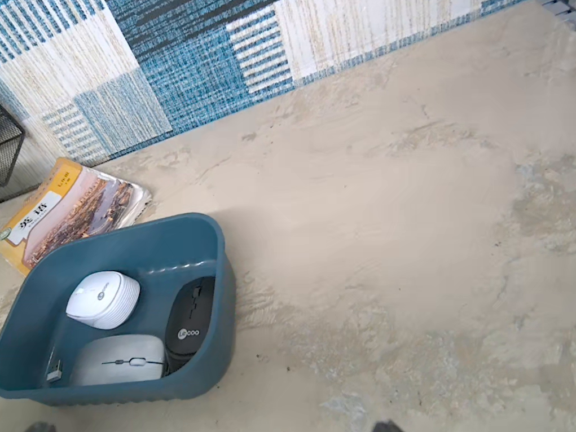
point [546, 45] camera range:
0.491 metres
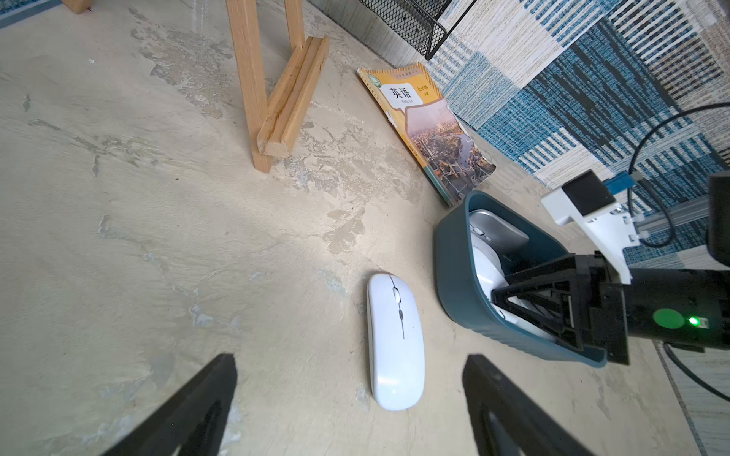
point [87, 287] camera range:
0.159 metres
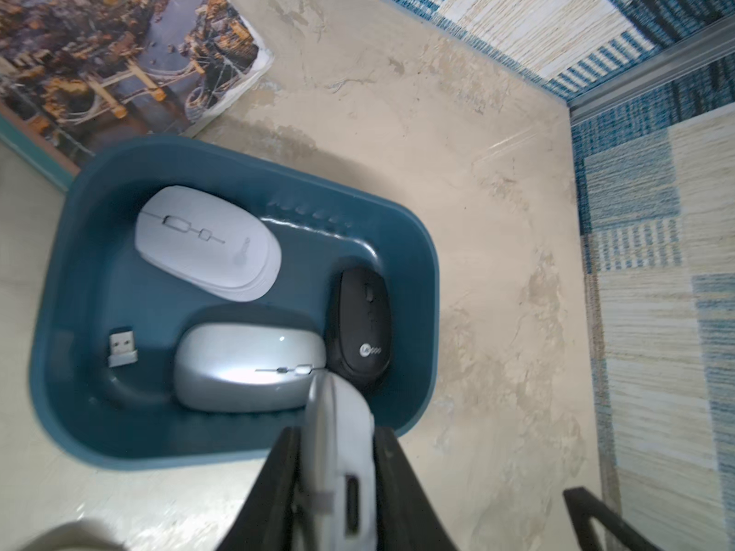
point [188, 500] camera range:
0.202 metres
